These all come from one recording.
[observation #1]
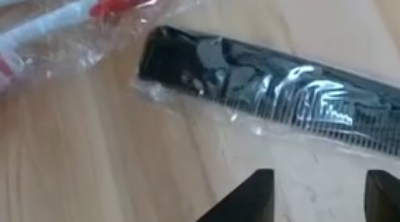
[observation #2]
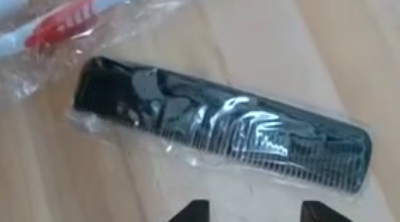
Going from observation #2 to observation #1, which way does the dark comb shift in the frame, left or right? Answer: right
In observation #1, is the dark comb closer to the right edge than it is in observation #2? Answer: yes
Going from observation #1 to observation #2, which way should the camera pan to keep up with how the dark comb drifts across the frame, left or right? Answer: left
